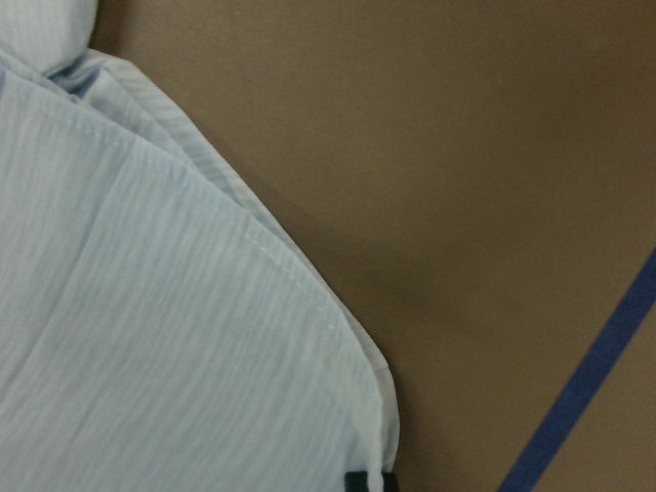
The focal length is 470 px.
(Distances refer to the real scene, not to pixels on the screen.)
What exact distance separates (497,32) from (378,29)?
0.043m

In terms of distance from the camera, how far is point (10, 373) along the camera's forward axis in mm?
184

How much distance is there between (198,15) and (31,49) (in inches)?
2.64

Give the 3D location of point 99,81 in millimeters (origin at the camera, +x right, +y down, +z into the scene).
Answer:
(-89, -63, 183)

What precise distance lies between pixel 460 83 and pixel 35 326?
0.187 metres

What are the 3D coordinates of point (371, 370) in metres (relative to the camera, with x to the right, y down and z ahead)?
(0.015, 0.044, 0.167)

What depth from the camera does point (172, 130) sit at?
18.1cm

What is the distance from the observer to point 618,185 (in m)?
0.168

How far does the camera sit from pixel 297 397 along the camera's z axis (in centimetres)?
17.5

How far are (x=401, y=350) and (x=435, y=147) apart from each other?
0.247ft

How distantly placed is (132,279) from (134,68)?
8.2 cm

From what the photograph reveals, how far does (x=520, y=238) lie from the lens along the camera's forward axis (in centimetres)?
17.0

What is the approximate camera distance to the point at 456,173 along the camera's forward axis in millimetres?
173

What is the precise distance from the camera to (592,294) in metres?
0.168

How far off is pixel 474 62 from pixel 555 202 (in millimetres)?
59

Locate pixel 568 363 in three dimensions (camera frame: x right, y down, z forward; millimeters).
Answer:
(85, 42, 168)

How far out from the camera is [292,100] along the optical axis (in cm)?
17.8

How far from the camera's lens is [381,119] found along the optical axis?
17.5 cm
